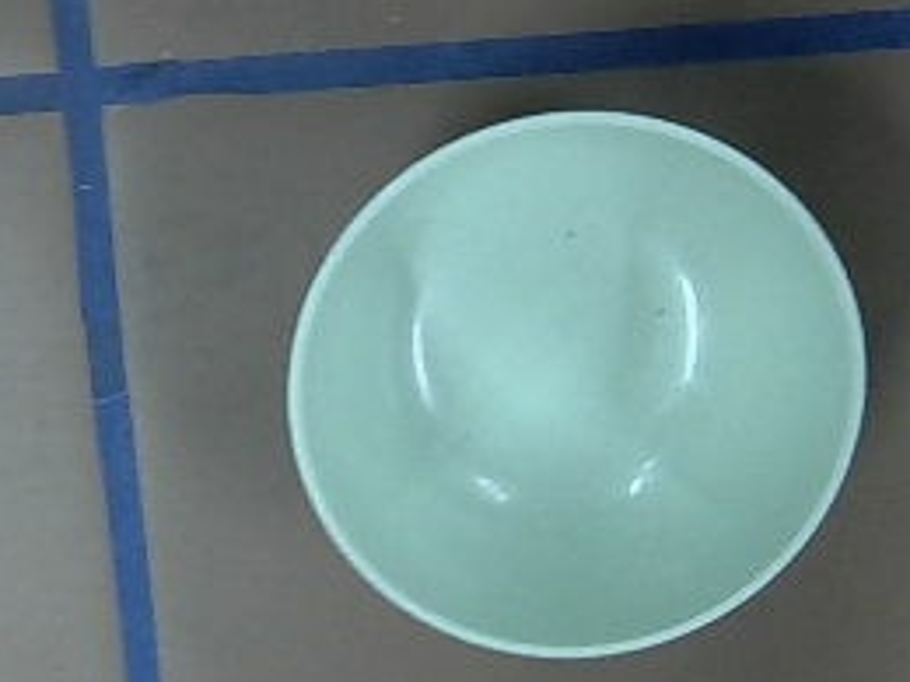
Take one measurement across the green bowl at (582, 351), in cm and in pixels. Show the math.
Real span ~ 13.4 cm
Edges: (288, 384), (862, 384)
Span in the image = 862 - 288 = 574 px
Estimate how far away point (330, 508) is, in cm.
38.9
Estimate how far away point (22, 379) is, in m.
0.44
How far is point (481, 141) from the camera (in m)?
0.37
